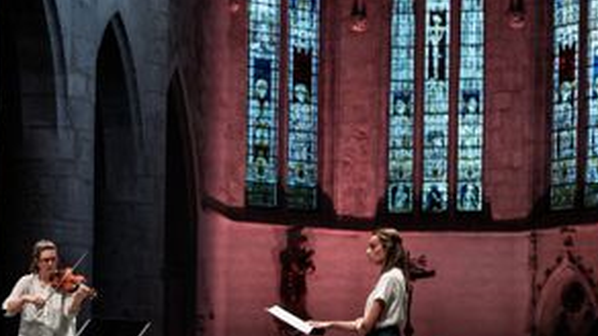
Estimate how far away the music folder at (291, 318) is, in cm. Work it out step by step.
Endpoints: (267, 307), (319, 332)
True span ≈ 33.2 cm
Apparent span = √((319 - 267)² + (332 - 307)²) = 58 px
Focal length ≈ 2050 px
Distance = focal length × true span / apparent span = 2050 × 33.2 / 58 = 1173.4 cm
